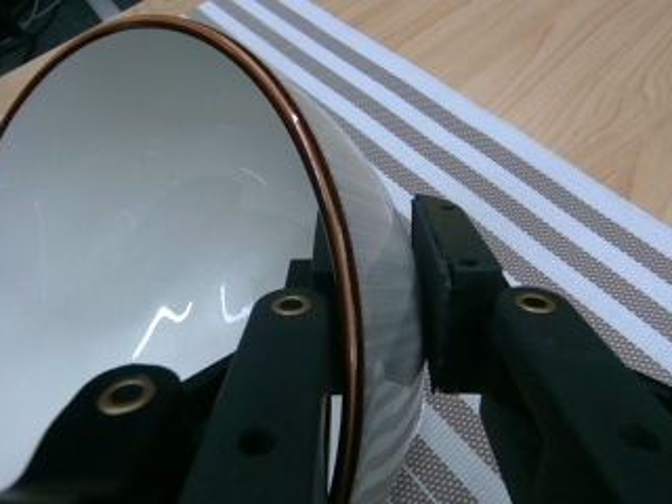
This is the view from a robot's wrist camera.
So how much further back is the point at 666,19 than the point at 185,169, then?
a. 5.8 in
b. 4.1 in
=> b
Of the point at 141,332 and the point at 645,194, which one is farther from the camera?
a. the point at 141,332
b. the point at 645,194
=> b
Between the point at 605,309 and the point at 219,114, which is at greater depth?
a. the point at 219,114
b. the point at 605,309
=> b
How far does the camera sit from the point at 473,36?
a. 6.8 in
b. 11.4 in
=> b
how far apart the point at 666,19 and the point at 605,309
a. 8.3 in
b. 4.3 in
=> a
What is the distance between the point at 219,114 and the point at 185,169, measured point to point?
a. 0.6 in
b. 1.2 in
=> b
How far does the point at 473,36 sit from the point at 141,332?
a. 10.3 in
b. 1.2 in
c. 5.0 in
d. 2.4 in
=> a
